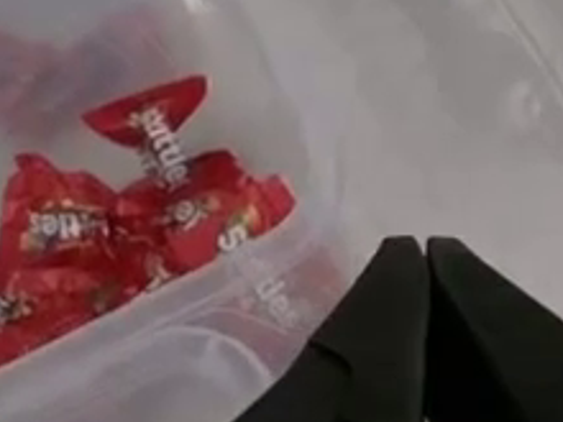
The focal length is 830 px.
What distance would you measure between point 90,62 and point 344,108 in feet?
0.457

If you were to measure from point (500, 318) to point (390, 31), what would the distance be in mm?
397

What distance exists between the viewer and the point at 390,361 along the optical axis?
72mm

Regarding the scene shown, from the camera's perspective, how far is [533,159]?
40.1 cm

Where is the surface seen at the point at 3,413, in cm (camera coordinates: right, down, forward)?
(-8.3, 6.1, 26.5)

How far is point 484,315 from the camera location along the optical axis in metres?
0.082

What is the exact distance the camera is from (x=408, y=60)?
0.449 metres

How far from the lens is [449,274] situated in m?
0.092

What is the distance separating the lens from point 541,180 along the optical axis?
1.298ft

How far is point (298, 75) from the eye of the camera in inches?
18.44

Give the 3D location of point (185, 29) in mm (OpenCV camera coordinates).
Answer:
(-55, -107, 484)

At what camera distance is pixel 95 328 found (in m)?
0.265

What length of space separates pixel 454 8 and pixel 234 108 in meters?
0.137

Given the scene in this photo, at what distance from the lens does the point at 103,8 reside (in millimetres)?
414

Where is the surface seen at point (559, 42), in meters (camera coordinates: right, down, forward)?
(0.147, -0.089, 0.421)
